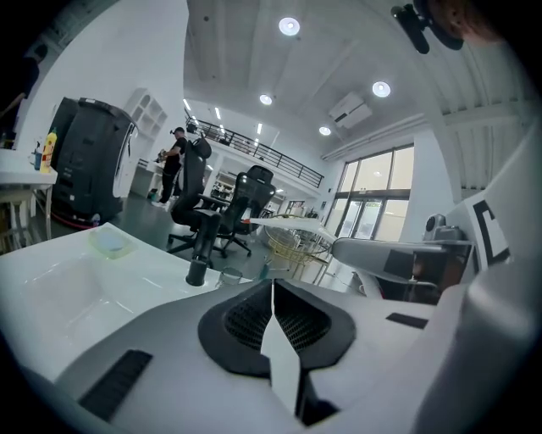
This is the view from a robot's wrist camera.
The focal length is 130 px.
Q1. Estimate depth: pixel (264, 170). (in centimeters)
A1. Around 143.2 cm.

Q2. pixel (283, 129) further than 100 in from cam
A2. Yes.

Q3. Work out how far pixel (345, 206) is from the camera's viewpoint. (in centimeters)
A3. About 467.8 cm from the camera.

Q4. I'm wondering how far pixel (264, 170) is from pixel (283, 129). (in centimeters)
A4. Estimated: 511.8 cm.

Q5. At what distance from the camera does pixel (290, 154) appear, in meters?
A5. 5.659 m.

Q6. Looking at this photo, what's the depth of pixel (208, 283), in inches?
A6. The depth is 11.1 in.

